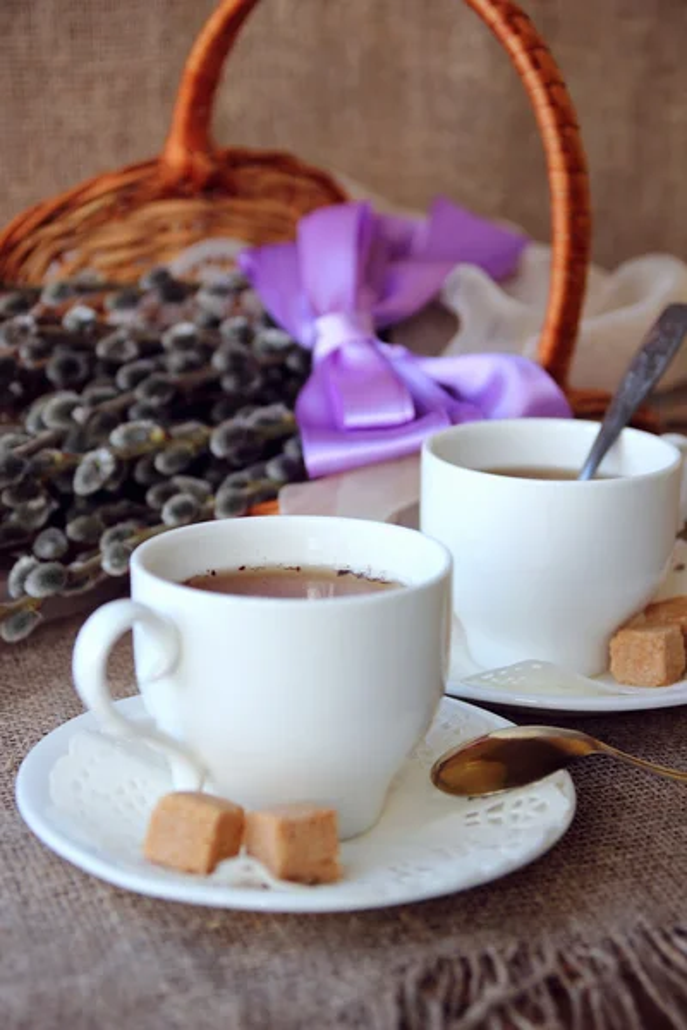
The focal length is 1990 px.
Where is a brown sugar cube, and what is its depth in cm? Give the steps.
Position in the image: (193, 831)
Endpoints: (146, 840), (243, 824)
Apparent size = √((243 - 146)² + (840 - 824)²) = 98 px
True size ≈ 2.5 cm
Distance from the camera = focal length × true size / apparent size = 1990 × 2.5 / 98 = 50.8 cm
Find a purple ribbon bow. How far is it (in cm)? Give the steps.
Position in the image: (373, 296)
Endpoints: (301, 220), (455, 423)
Apparent size = √((455 - 301)² + (423 - 220)²) = 255 px
True size ≈ 10.7 cm
Distance from the camera = focal length × true size / apparent size = 1990 × 10.7 / 255 = 83.5 cm
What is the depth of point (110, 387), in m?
0.779
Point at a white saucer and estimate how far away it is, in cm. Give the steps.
Position in the image: (378, 862)
Endpoints: (23, 811), (559, 836)
Apparent size = √((559 - 23)² + (836 - 811)²) = 537 px
True size ≈ 14.2 cm
Distance from the camera = focal length × true size / apparent size = 1990 × 14.2 / 537 = 52.6 cm
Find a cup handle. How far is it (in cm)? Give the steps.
Position in the image: (100, 689)
Endpoints: (98, 608), (179, 788)
Apparent size = √((179 - 98)² + (788 - 608)²) = 197 px
True size ≈ 5.1 cm
Distance from the camera = focal length × true size / apparent size = 1990 × 5.1 / 197 = 51.5 cm
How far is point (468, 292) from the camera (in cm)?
91.3
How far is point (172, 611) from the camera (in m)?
0.517
